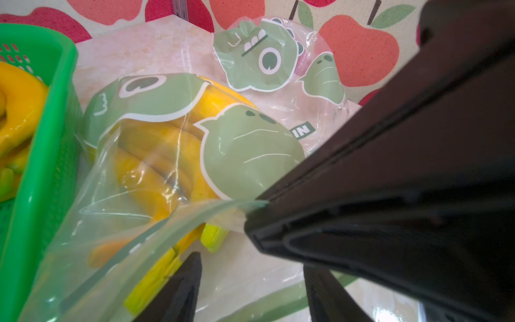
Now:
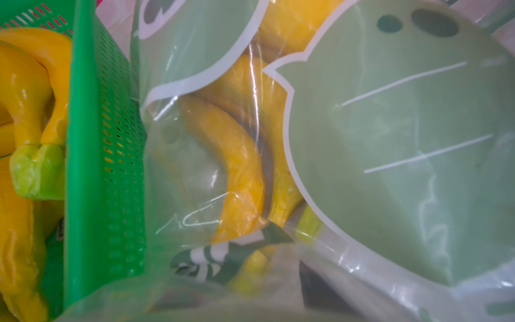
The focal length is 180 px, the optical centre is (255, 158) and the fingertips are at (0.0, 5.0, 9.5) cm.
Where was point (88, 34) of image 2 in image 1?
[65, 85]
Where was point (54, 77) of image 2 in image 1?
[12, 105]
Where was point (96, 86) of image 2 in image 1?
[63, 122]
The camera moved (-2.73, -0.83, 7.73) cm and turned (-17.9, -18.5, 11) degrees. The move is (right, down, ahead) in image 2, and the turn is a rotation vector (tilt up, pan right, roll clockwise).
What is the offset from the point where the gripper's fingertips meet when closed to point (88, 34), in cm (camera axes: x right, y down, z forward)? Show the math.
Same point in image 1: (65, 85)
Lens distortion: small
With the camera's turn undone = (65, 85) rotated by (17.9, 18.5, -11) degrees = (130, 69)
Parallax in x = 130 − 88 = 42 px
Pixels from centre = 130 − 255 = -125 px
Depth = (focal length × move right − pixels from centre × move ahead) ÷ parallax = (180 × (-2.73) − (-125) × 7.73) ÷ 42 = (-491.4 − (-966.25)) ÷ 42 = 474.85 ÷ 42 = 11.3 cm
Right of the camera ≈ -10.5 cm
Down from the camera ≈ -7.3 cm
From the fingertips = (right, down, depth) − fingertips = (-10.5, -7.3, 11.3) − (0.0, 5.0, 9.5) = (-10.5, -12.3, 1.8) cm
Between the fingers? no
